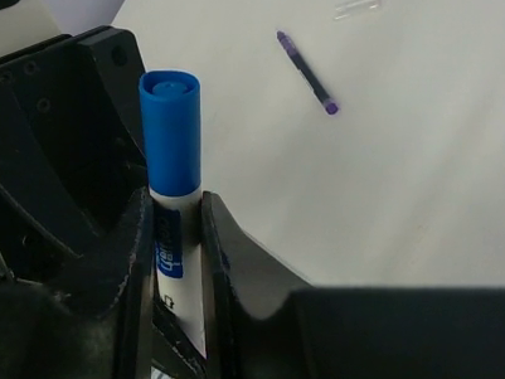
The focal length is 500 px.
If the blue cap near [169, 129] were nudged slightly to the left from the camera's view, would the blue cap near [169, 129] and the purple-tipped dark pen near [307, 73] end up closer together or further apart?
further apart
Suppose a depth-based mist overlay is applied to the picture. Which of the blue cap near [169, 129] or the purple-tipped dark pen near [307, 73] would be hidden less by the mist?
the blue cap
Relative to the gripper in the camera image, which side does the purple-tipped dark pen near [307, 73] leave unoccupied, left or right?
left
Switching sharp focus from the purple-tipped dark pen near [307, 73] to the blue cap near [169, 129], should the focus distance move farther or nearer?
nearer
